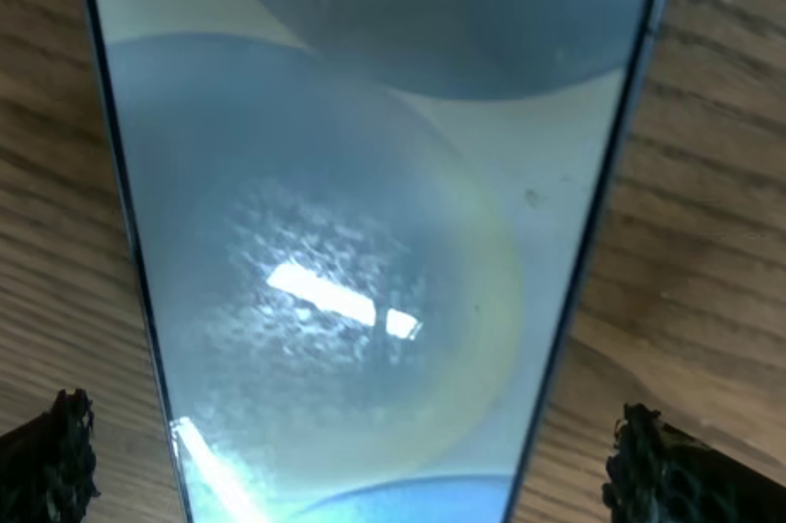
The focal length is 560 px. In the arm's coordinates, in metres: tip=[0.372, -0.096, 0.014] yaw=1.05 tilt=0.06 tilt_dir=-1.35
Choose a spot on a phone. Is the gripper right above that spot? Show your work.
Phone: pixel (371, 83)
Spot straight below the gripper: (358, 388)
Gap right in the picture ≈ 0.000 m
Gap up in the picture ≈ 0.058 m
Picture right, in the arm's axes = (cos(yaw), sin(yaw)) = (cos(1.05), sin(1.05)) = (0.498, 0.867)
Picture up, in the arm's axes = (-sin(yaw), cos(yaw)) = (-0.867, 0.498)
Move = gap right * picture right + gap up * picture up = 0.000 * (0.498, 0.867) + 0.058 * (-0.867, 0.498) = (-0.050, 0.029) m
New position = tip + move = (0.372, -0.096) + (-0.050, 0.029) = (0.322, -0.067) m
Length of the move = sqrt((-0.050)^2 + 0.029^2) = 0.058 m
Lined up (within 0.02 m)? 0.058 >= 0.02, so no
